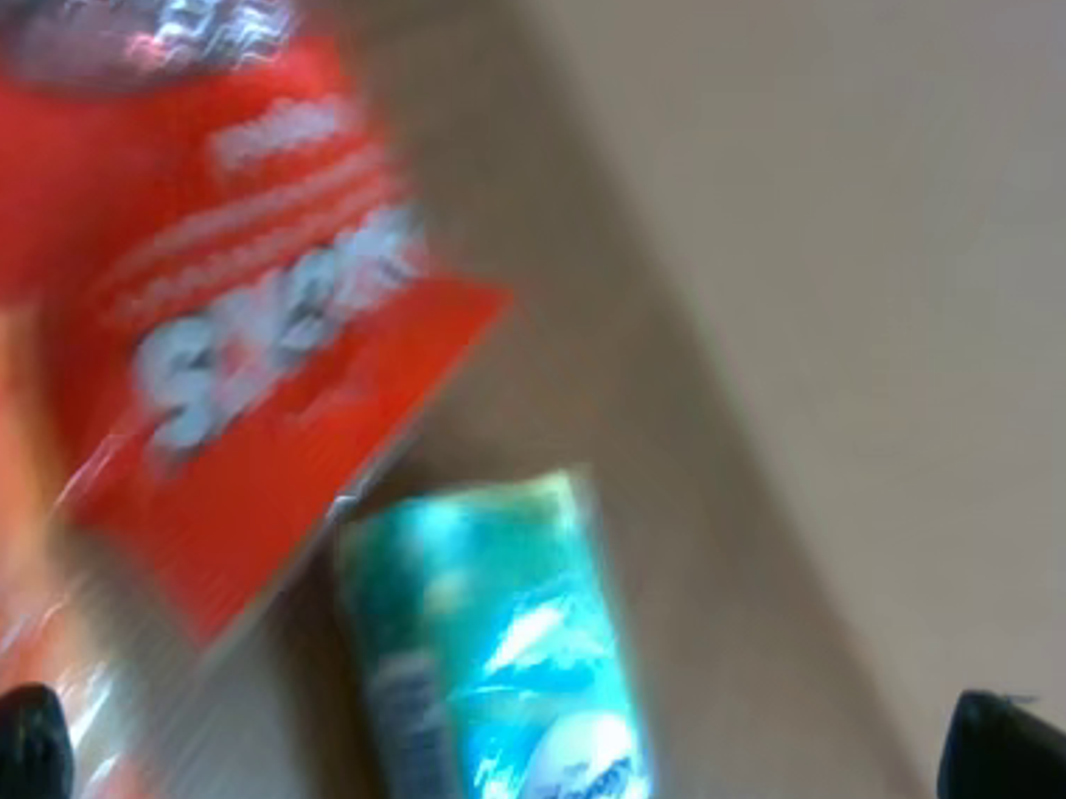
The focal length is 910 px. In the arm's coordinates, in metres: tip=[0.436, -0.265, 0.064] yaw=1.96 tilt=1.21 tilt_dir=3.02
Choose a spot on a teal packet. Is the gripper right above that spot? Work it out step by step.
Teal packet: pixel (497, 693)
Spot straight below the gripper: (116, 780)
Gap right in the image ~ 0.056 m
Gap up in the image ~ 0.019 m
Image right, in the arm's axes = (cos(yaw), sin(yaw)) = (cos(1.96), sin(1.96)) = (-0.379, 0.925)
Image up, in the arm's axes = (-sin(yaw), cos(yaw)) = (-0.925, -0.379)
Move = gap right * image right + gap up * image up = 0.056 * (-0.379, 0.925) + 0.019 * (-0.925, -0.379) = (-0.039, 0.045) m
New position = tip + move = (0.436, -0.265) + (-0.039, 0.045) = (0.397, -0.220) m
Distance to move = sqrt((-0.039)**2 + 0.045**2) = 0.060 m
Lined up (within 0.02 m)? 0.060 >= 0.02, so no
